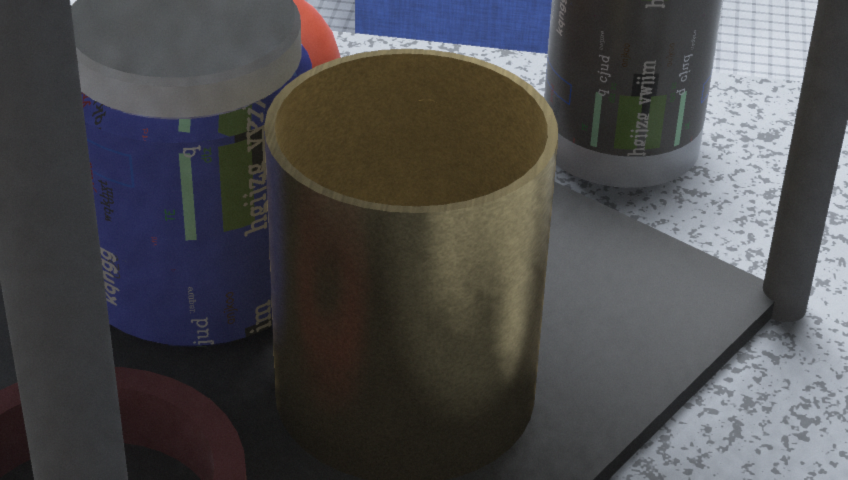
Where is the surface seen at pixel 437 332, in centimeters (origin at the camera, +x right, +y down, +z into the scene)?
(0.4, 2.7, 47.6)

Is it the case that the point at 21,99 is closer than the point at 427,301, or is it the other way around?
the point at 21,99

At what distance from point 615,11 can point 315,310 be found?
19.2 centimetres

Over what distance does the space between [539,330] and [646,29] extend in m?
0.15

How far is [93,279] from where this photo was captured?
0.27m

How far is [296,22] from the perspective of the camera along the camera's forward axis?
1.714ft

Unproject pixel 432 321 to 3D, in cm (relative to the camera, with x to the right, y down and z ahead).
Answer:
(0.2, 2.3, 47.3)

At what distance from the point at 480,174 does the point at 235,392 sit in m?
0.11

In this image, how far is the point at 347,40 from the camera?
0.74 m

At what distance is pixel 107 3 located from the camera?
1.731ft

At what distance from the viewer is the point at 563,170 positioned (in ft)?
2.17

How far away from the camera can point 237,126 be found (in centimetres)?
50.7

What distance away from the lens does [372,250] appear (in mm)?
458

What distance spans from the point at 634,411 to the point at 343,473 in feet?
0.32

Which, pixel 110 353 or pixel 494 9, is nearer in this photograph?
pixel 110 353

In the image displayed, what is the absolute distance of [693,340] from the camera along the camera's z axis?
0.57m

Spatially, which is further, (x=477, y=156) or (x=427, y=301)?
(x=477, y=156)
